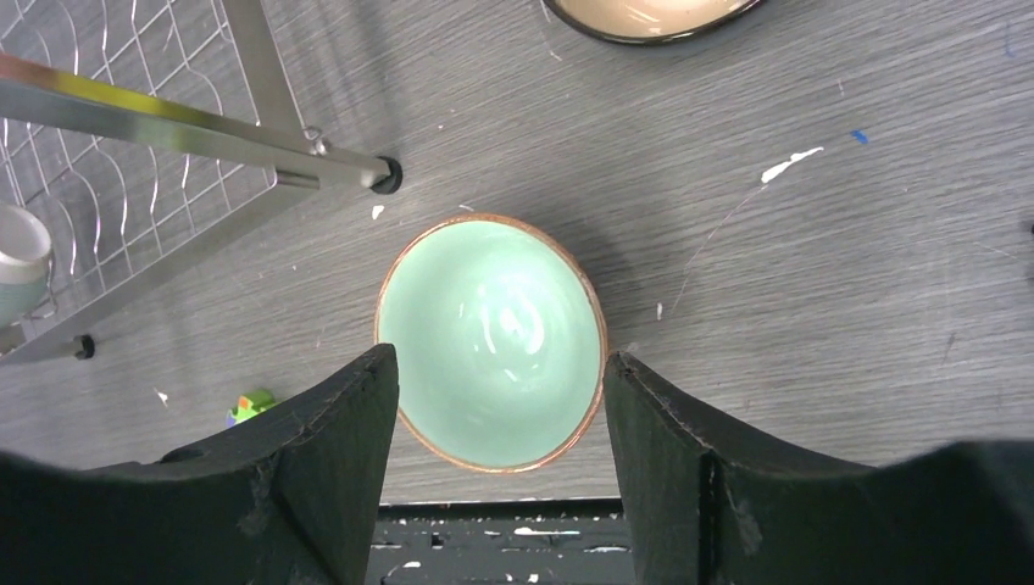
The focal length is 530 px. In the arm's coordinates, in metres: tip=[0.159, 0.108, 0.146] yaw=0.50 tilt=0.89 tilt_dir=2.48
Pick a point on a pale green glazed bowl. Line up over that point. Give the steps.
Pale green glazed bowl: at (489, 316)
Going straight down, the gripper lands at: (593, 325)
Error right in the picture ≈ -0.066 m
Error up in the picture ≈ -0.002 m
Picture right, in the arm's axes = (cos(yaw), sin(yaw)) = (cos(0.50), sin(0.50)) = (0.878, 0.479)
Picture up, in the arm's axes = (-sin(yaw), cos(yaw)) = (-0.479, 0.878)
Move = error right × picture right + error up × picture up = -0.066 × (0.878, 0.479) + (-0.002) × (-0.479, 0.878) = (-0.057, -0.033) m
Goal = tip + move = (0.159, 0.108) + (-0.057, -0.033) = (0.102, 0.075) m
Distance to move = √((-0.057)² + (-0.033)²) = 0.066 m
Lined up before moving (within 0.02 m)? 0.066 ≥ 0.02, so no
